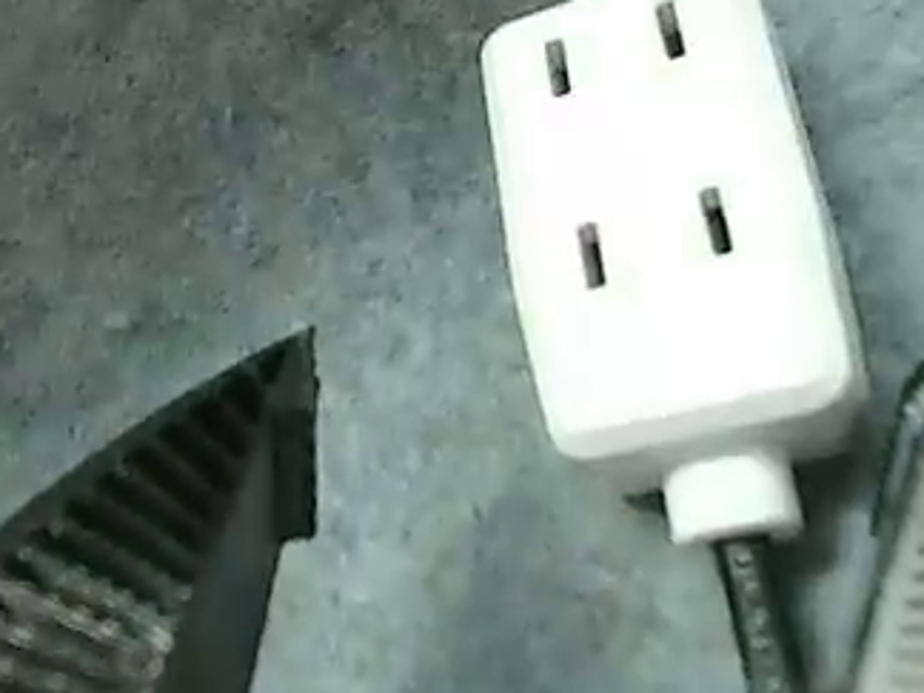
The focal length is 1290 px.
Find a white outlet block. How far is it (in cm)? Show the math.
Pixel: (674, 215)
Edge pixels: (513, 302), (831, 222)
Apparent size = √((831 - 513)² + (302 - 222)²) = 328 px
Actual size ≈ 2.8 cm
Depth = focal length × actual size / apparent size = 1290 × 2.8 / 328 = 11.0 cm
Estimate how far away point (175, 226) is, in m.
0.168
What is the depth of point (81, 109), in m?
0.187
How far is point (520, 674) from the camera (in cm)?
12.1
